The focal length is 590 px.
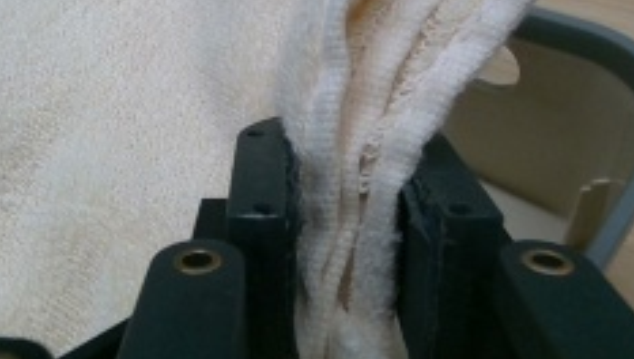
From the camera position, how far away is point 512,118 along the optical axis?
0.725ft

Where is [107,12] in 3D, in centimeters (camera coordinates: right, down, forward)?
(-5.4, -4.3, 14.5)

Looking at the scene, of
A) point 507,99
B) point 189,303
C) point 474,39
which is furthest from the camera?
point 507,99

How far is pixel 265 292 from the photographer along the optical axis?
80mm

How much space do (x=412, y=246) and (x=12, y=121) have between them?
9.4 cm

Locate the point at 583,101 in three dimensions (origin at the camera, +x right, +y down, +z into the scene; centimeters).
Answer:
(8.6, -2.5, 19.3)

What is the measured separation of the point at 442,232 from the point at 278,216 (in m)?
0.021

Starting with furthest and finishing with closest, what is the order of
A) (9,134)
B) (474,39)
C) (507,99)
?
(507,99)
(9,134)
(474,39)

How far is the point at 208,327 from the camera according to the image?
61 millimetres

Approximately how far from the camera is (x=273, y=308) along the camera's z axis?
81mm

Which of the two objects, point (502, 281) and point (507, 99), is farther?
point (507, 99)

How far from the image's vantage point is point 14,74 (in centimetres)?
13.3

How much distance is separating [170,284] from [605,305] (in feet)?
0.156

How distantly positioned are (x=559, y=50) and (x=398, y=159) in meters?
0.128

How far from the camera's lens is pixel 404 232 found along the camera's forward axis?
3.46 inches

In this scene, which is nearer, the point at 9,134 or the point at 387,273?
the point at 387,273

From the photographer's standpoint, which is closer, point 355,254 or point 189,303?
point 189,303

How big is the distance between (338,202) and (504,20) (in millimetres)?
36

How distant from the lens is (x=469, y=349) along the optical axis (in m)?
0.082

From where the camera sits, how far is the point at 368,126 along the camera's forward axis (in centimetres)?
8.8

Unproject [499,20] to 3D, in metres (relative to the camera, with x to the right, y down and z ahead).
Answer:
(0.026, -0.023, 0.085)

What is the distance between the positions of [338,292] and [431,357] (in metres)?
0.016

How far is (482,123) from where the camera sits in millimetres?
233
